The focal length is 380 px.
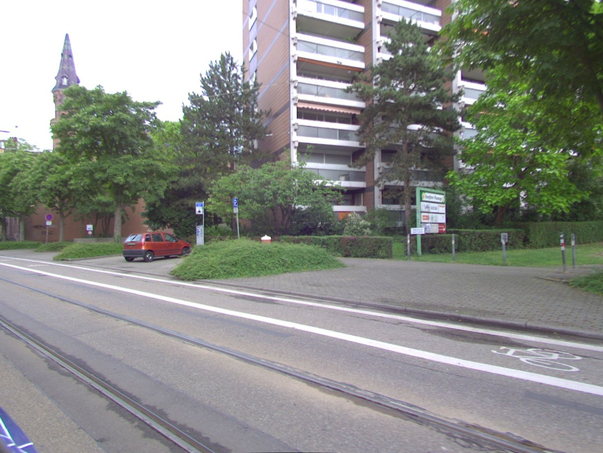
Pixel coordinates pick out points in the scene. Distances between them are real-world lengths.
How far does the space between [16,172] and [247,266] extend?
3891 centimetres

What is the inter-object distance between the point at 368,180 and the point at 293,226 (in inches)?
291

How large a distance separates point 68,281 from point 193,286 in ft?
14.9

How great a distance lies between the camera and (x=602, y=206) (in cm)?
2020

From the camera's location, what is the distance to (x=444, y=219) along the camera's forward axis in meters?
17.9

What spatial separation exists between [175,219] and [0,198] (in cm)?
2460

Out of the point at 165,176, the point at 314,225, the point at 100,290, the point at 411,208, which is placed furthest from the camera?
the point at 165,176

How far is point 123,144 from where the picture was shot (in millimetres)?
22736

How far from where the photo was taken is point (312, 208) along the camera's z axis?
22.9 metres

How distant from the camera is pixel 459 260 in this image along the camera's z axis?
14.3m

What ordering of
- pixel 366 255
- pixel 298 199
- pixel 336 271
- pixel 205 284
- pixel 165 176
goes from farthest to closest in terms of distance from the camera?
1. pixel 165 176
2. pixel 298 199
3. pixel 366 255
4. pixel 336 271
5. pixel 205 284

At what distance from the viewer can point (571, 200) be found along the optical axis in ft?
59.6

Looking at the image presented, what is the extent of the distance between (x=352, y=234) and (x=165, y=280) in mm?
11101

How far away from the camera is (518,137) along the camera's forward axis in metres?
16.3

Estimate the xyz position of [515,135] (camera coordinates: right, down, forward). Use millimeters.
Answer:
(9174, -3783, 16335)

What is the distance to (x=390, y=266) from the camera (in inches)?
529

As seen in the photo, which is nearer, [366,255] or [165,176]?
[366,255]

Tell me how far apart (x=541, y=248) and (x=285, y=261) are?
14.1m

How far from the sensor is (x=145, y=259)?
18.1 meters

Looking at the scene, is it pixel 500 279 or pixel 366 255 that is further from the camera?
pixel 366 255

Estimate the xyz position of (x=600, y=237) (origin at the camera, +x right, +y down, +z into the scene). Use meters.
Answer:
(16.48, 0.58, 21.15)

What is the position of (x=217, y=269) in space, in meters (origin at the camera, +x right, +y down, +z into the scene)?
(-2.72, 1.35, 12.08)
